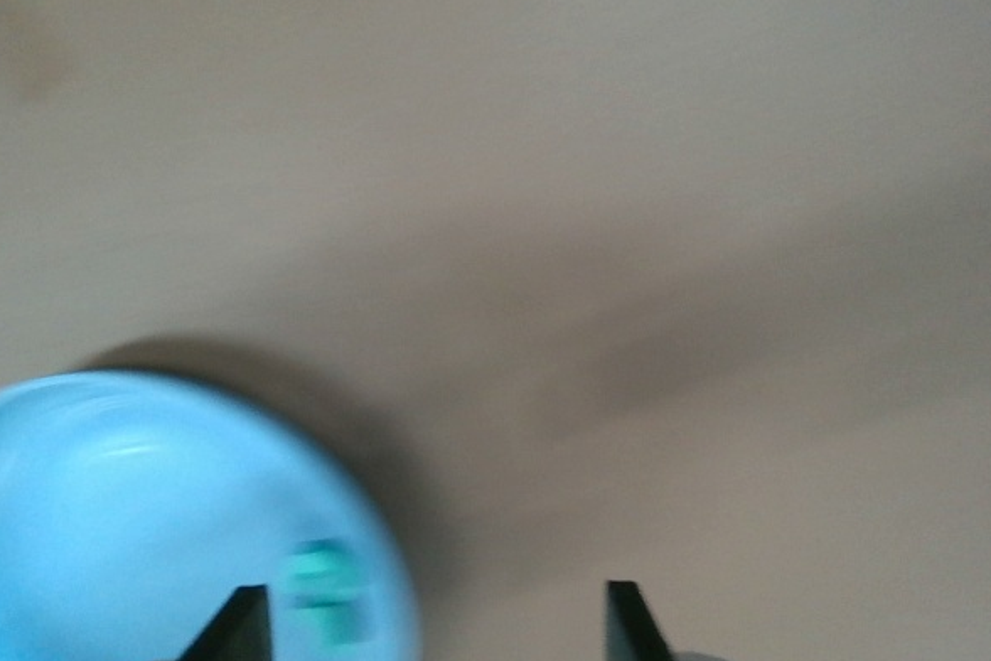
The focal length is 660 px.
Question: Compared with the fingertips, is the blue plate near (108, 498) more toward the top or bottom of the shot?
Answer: top

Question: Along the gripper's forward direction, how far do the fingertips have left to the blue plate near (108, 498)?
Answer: about 9.6 centimetres

